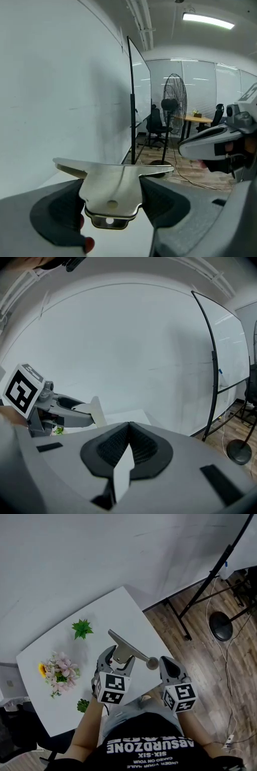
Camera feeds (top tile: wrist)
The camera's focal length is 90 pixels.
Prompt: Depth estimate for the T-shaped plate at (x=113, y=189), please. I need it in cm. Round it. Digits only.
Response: 8

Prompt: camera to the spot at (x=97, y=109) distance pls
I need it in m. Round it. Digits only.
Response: 0.81

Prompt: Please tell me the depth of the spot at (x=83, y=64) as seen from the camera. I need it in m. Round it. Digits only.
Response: 0.58

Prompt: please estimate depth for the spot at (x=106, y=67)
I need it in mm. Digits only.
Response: 922

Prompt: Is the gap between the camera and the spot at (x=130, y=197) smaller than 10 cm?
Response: yes

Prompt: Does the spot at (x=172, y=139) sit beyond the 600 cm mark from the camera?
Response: no

